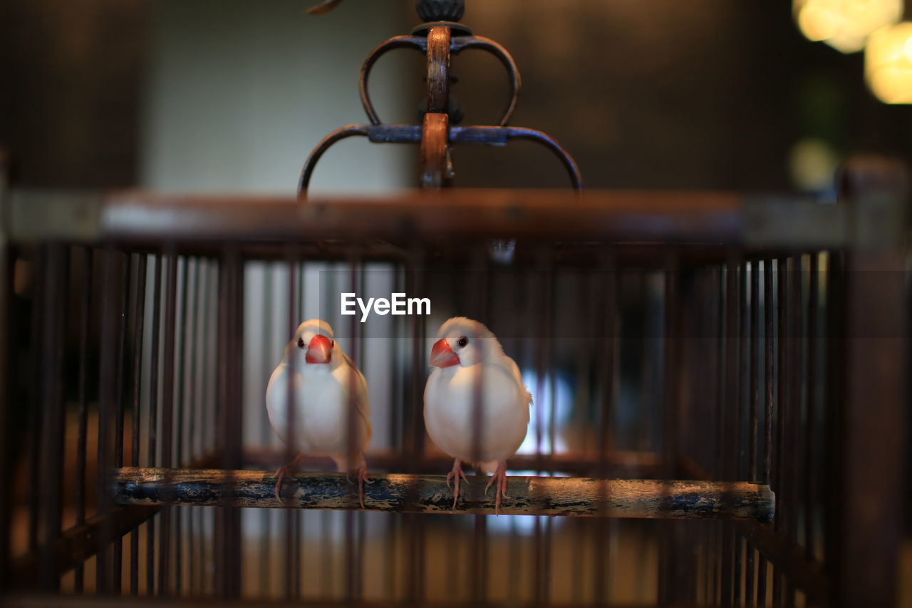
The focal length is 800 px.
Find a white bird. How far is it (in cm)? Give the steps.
Pixel: (472, 397)
Edges: (461, 317), (495, 512)
Apparent size = √((495 − 461)² + (512 − 317)²) = 198 px
True size ≈ 10.5 cm
Distance = focal length × true size ÷ apparent size = 800 × 10.5 ÷ 198 = 42.4 cm
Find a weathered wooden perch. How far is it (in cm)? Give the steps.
Pixel: (442, 495)
Edges: (117, 486), (774, 504)
Apparent size = √((774 − 117)² + (504 − 486)²) = 657 px
True size ≈ 35.0 cm
Distance = focal length × true size ÷ apparent size = 800 × 35.0 ÷ 657 = 42.6 cm
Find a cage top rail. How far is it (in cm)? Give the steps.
Pixel: (453, 215)
Edges: (13, 215), (900, 222)
Apparent size = √((900 − 13)² + (222 − 215)²) = 887 px
True size ≈ 36.5 cm
Distance = focal length × true size ÷ apparent size = 800 × 36.5 ÷ 887 = 32.9 cm
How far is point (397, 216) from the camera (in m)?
0.328
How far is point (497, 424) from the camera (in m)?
0.416
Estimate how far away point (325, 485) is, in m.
0.429
